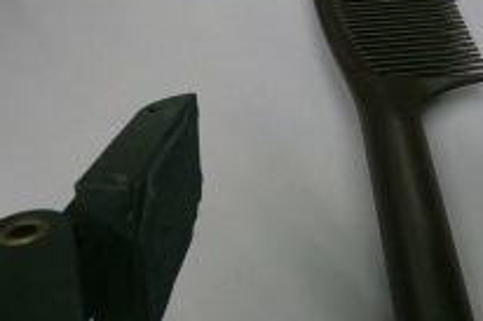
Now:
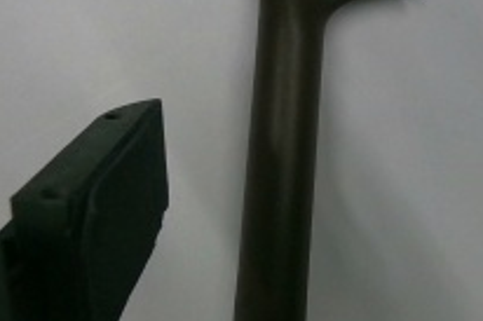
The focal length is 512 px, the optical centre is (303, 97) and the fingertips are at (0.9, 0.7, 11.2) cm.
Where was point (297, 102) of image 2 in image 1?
[416, 178]
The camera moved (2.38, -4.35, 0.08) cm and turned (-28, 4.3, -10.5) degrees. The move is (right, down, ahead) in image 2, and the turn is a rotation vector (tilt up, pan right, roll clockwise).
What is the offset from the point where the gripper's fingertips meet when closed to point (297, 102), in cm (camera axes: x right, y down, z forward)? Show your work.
Same point in image 1: (416, 178)
Lens distortion: small
Corrected for the turn = (416, 178) rotated by (28, -4.3, 10.5) degrees = (386, -61)
Shift in y = -61 - 102 = -163 px
Pixels from centre = -61 - 97 = -158 px
Depth = (focal length * move down - pixels from centre * move ahead) / shift = (512 * (-4.35) - (-158) * 0.08) / (-163) = (-2227.2 - (-12.64)) / (-163) = -2214.56 / (-163) = 13.6 cm
Right of the camera = (x - centre x) * depth / focal length = (297 - 303) * 13.6 / 512 = -0.2 cm
Down from the camera = (y - centre y) * depth / focal length = (102 - 97) * 13.6 / 512 = 0.1 cm
Offset = (right, down, depth) - fingertips = (-0.2, 0.1, 13.6) - (0.9, 0.7, 11.2) = (-1.1, -0.6, 2.4) cm
Between the fingers? no
